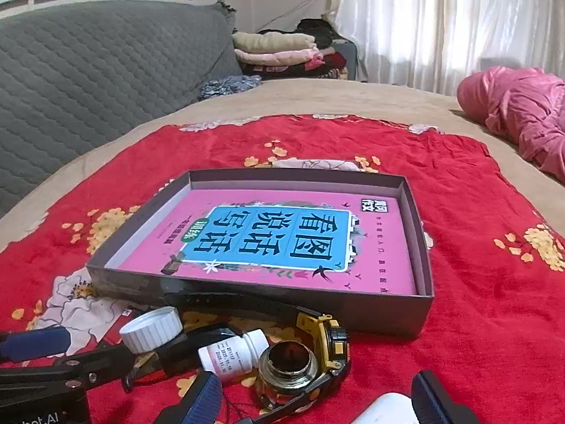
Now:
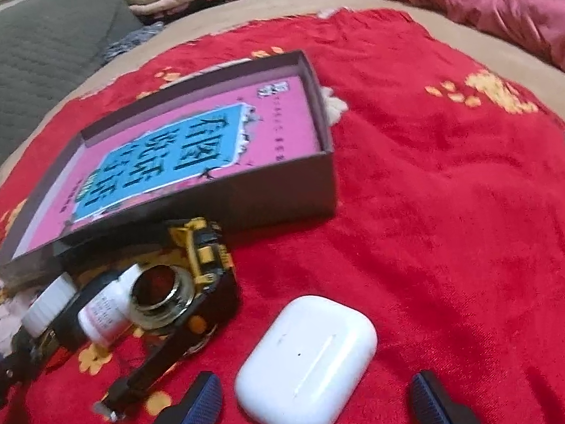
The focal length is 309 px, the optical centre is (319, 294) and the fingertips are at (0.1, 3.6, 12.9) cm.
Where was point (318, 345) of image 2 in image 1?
out of view
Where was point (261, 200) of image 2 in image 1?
[373, 315]
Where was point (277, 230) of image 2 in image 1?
[372, 338]
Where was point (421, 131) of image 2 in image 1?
[485, 279]
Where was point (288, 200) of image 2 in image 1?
[391, 320]
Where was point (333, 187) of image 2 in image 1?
[425, 320]
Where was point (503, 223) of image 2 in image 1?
[529, 367]
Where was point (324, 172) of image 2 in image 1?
[423, 309]
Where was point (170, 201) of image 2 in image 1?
[292, 287]
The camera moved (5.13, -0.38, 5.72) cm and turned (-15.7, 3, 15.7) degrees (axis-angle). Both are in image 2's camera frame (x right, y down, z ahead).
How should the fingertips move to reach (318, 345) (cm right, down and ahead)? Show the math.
In image 1: out of view, so can't triangulate
Estimated depth ≈ 11.5 cm
Right of the camera = (x - centre x) * depth / focal length = (318 - 319) * 11.5 / 309 = 0.0 cm
Down from the camera = (y - centre y) * depth / focal length = (345 - 294) * 11.5 / 309 = 1.9 cm
Offset = (right, down, depth) - fingertips = (0.0, 1.9, 11.5) - (0.1, 3.6, 12.9) = (-0.1, -1.7, -1.4) cm
Between the fingers? no
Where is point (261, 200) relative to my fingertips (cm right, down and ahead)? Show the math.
In image 1: (373, 315)
Lens distortion: small
Without the rotation = (373, 315) rotated by (15.7, -3, -15.7) degrees = (350, 217)
Parallax in x = 350 - 261 = 89 px
Pixels from centre = 350 - 319 = 31 px
Depth = (focal length * move right - pixels from centre * move ahead) / parallax = (309 * 5.13 - 31 * 5.72) / 89 = (1585.17 - 177.32) / 89 = 1407.85 / 89 = 15.8 cm
Right of the camera ≈ -3.1 cm
Down from the camera ≈ -5.0 cm
Offset = (right, down, depth) - fingertips = (-3.1, -5.0, 15.8) - (0.1, 3.6, 12.9) = (-3.2, -8.6, 2.9) cm
Between the fingers? no
